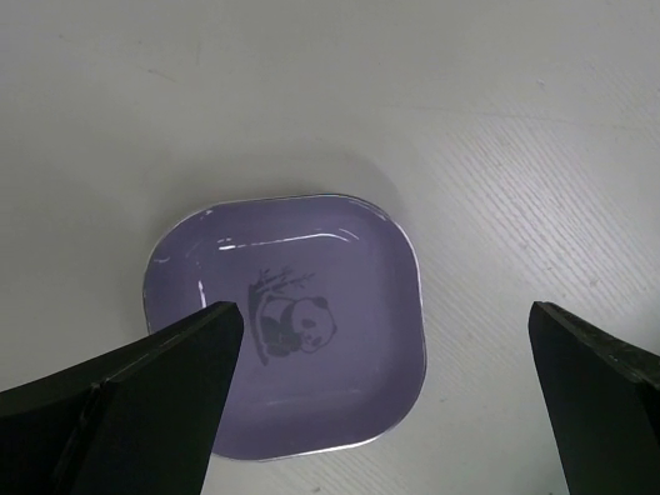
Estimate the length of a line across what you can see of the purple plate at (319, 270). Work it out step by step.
True span ~ 14.1 cm
Edges: (272, 201), (297, 454)
Span in pixels = sqrt((297 - 272)**2 + (454 - 201)**2) = 254 px
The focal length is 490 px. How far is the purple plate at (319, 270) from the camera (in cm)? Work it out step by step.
Distance from the camera = focal length * true span / span in pixels = 490 * 14.1 / 254 = 27.2 cm
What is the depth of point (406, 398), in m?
0.281
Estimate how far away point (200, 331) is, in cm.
12.1
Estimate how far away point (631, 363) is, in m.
0.094
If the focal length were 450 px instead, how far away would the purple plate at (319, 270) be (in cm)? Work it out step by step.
Distance from the camera = focal length * true span / span in pixels = 450 * 14.1 / 254 = 25.0 cm
